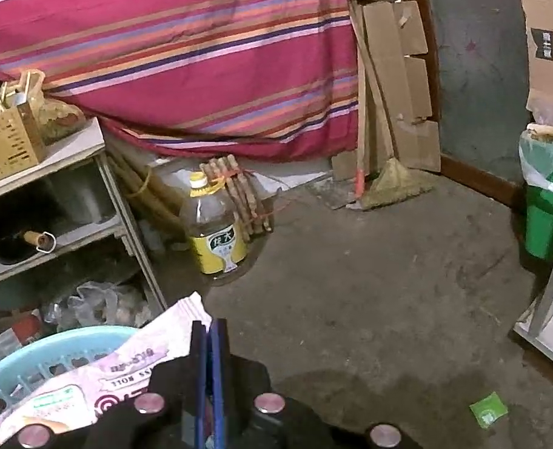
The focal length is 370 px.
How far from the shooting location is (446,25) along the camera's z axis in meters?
1.11

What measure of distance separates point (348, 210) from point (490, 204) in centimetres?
55.9

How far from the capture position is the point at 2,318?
0.81 meters

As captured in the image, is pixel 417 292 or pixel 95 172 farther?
pixel 417 292

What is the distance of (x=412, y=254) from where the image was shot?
110.3 cm

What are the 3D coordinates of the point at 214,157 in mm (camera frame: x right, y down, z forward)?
(-203, -227, 1230)

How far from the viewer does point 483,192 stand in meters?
1.29

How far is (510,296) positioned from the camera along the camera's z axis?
87.8 cm

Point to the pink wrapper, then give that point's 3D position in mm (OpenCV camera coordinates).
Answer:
[108, 374], at (-58, 54, 115)

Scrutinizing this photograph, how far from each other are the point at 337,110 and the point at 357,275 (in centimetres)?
65.7

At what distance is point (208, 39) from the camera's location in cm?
101.4

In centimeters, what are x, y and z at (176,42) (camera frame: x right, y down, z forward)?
(-27.0, -53.3, 96.8)

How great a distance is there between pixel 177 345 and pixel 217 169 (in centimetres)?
98.8

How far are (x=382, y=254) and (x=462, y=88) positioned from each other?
69.6 centimetres

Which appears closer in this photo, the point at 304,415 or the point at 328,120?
the point at 304,415

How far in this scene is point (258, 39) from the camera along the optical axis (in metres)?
1.09

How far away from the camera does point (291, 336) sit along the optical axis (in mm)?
910

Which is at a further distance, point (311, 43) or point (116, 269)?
point (311, 43)
